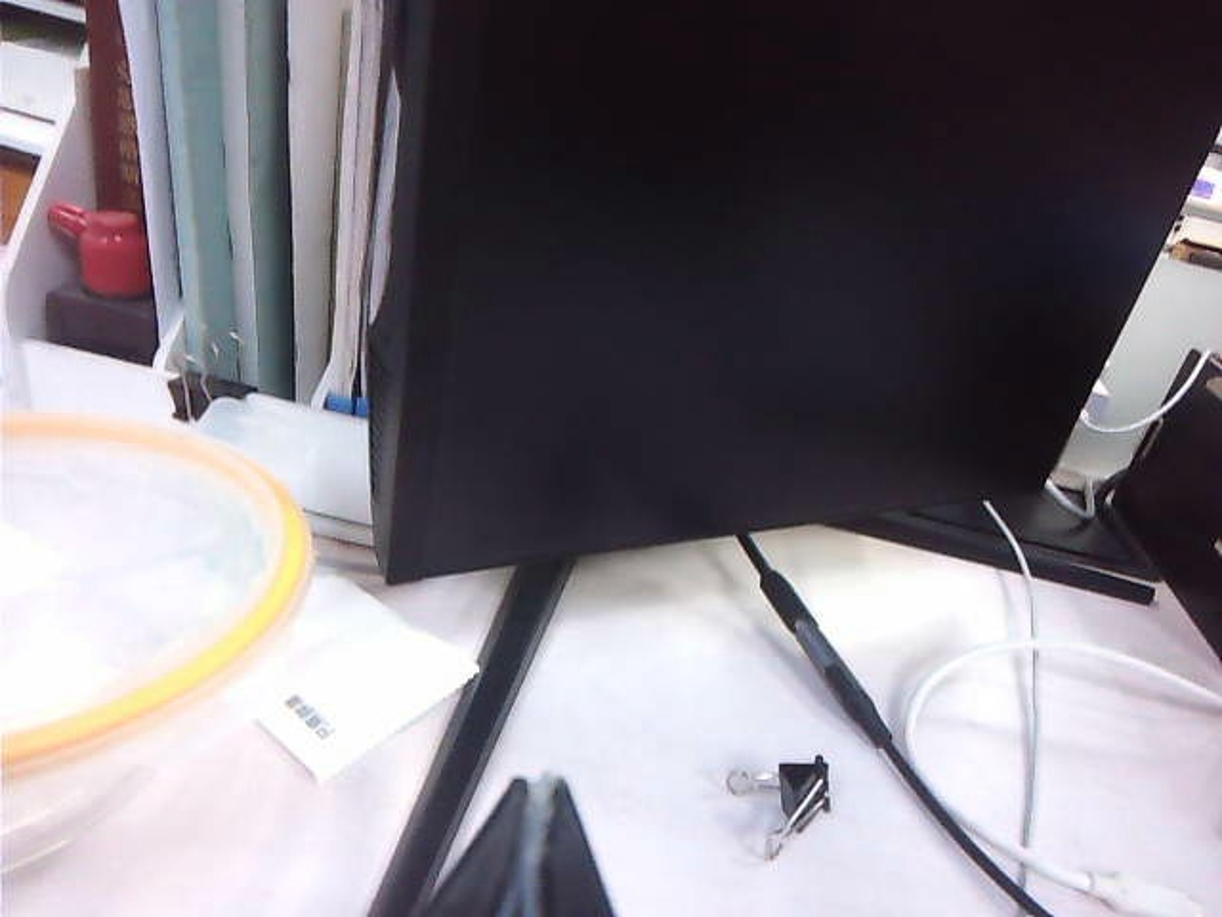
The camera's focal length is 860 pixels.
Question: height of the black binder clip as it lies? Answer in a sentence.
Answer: The black binder clip stands 2.4 centimetres high.

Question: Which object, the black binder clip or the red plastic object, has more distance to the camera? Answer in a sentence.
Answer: Checking the black binder clip against the red plastic object, the farther from the camera turns out to be the red plastic object.

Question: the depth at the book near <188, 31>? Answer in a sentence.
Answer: Relative to the camera, the book near <188, 31> sits at a depth of 33.0 centimetres.

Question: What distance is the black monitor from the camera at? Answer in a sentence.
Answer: The range from the camera to the black monitor is 28.7 centimetres.

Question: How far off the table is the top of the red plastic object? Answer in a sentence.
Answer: The top of the red plastic object is 11.2 centimetres above the table.

